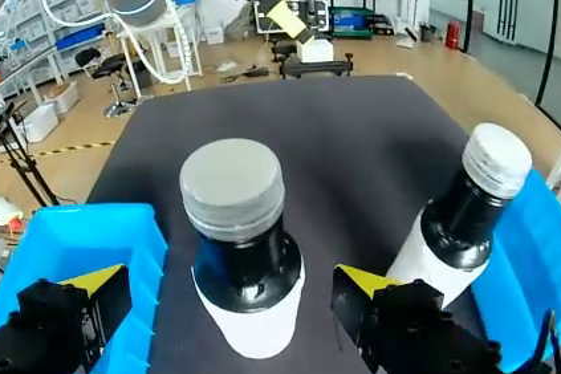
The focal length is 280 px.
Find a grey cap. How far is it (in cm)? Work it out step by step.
Pixel: (230, 179)
Edge pixels: (183, 198), (283, 183)
Size in the image = √((283 - 183)² + (198 - 183)²) = 101 px
Physical size ≈ 3.6 cm
Depth = focal length × physical size / size in the image = 280 × 3.6 / 101 = 10.0 cm
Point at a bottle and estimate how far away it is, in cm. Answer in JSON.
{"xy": [446, 252], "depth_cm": 12.8}
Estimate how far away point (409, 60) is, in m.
2.600
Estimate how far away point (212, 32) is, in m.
3.430
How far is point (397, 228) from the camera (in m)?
0.295
